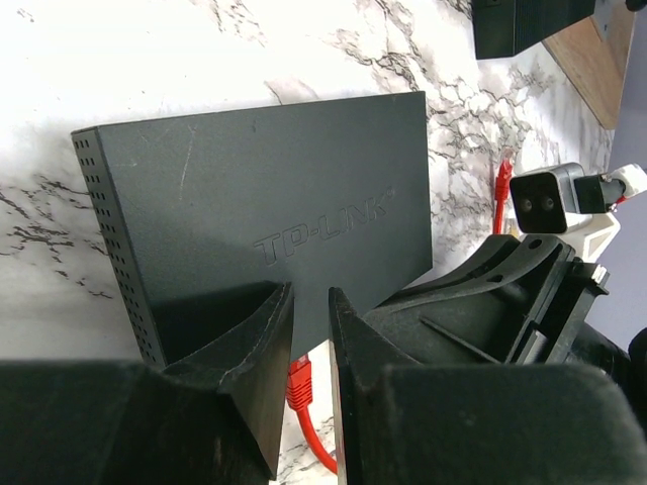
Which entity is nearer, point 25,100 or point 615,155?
point 25,100

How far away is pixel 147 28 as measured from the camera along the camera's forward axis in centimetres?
12.8

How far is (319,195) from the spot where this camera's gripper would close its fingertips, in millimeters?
41

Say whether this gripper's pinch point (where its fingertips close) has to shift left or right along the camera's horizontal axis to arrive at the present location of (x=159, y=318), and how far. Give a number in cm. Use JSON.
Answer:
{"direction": "left", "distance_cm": 4.3}

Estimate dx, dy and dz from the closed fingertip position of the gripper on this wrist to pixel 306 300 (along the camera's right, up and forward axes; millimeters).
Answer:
(-2, -3, 13)

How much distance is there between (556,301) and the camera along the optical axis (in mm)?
212

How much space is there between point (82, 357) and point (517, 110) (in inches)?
14.87

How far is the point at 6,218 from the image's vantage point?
0.109 m

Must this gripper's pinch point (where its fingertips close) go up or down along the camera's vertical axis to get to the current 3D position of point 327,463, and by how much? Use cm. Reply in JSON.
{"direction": "down", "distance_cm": 9.7}

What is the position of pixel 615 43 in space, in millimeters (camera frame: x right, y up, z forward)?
(398, 280, 540)

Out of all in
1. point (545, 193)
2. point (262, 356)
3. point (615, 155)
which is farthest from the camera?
point (615, 155)

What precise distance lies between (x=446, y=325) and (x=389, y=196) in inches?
2.92

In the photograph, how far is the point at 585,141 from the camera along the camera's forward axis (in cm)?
55.1

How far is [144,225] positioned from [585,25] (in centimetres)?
52.0

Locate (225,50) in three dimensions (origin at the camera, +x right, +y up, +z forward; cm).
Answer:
(-3.8, 7.5, 14.9)

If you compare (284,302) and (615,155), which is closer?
(284,302)

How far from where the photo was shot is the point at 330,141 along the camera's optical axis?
0.524 feet

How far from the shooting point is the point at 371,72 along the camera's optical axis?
0.685ft

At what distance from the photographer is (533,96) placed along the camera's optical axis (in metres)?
0.382

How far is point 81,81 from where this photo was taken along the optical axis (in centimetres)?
11.7

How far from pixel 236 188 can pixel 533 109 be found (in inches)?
14.41

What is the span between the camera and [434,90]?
0.836 ft

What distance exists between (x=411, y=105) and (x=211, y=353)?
0.166m

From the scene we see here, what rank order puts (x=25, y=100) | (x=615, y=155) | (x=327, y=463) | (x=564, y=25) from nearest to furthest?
1. (x=25, y=100)
2. (x=327, y=463)
3. (x=564, y=25)
4. (x=615, y=155)

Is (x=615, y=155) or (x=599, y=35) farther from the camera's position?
(x=615, y=155)

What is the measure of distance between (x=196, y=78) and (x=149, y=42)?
1.8 cm

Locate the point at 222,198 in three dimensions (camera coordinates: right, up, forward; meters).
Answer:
(-0.033, 0.016, 0.127)
